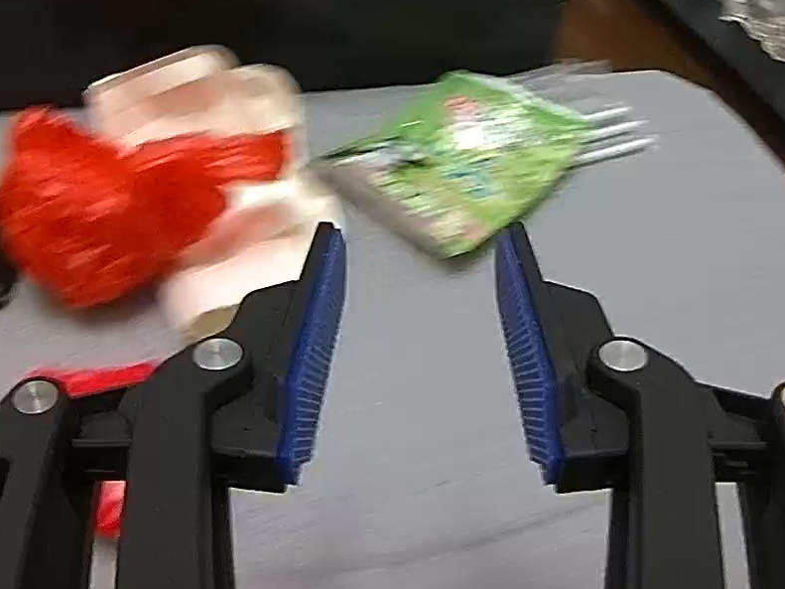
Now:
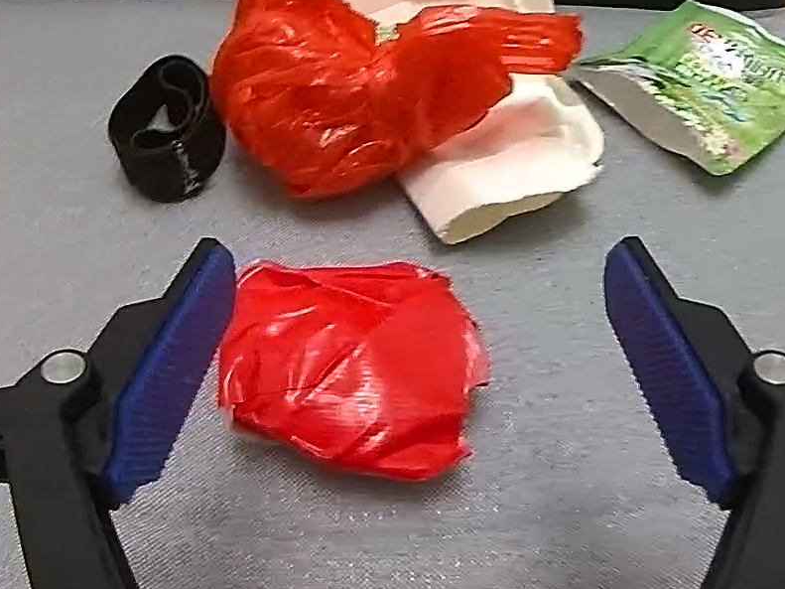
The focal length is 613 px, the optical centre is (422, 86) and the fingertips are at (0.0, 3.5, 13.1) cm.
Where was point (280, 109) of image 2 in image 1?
[41, 238]
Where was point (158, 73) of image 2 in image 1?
out of view
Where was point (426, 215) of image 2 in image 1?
[174, 317]
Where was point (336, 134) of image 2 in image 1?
[87, 256]
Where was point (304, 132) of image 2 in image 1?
[63, 255]
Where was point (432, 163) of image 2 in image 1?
[178, 270]
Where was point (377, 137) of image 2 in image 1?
[128, 252]
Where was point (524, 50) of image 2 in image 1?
[233, 169]
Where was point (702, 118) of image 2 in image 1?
[440, 200]
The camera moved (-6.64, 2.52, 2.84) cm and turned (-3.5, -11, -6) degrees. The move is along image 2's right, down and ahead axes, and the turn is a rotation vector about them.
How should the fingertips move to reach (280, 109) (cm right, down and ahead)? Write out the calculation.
Match in image 1: (41, 238)
Lens distortion: too large to triangulate
Depth ≈ 20.7 cm
Right of the camera = (x - centre x) * depth / focal length = (280 - 422) * 20.7 / 613 = -4.8 cm
Down from the camera = (y - centre y) * depth / focal length = (109 - 86) * 20.7 / 613 = 0.8 cm
Offset = (right, down, depth) - fingertips = (-4.8, 0.8, 20.7) - (0.0, 3.5, 13.1) = (-4.8, -2.7, 7.6) cm
Between the fingers? no
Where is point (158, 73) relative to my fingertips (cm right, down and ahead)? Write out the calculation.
Match in image 1: out of view, so can't triangulate
Depth ≈ 25.0 cm
Right of the camera ≈ -11.6 cm
Down from the camera ≈ -0.6 cm
Offset = (right, down, depth) - fingertips = (-11.6, -0.6, 25.0) - (0.0, 3.5, 13.1) = (-11.6, -4.1, 11.9) cm
Between the fingers? no
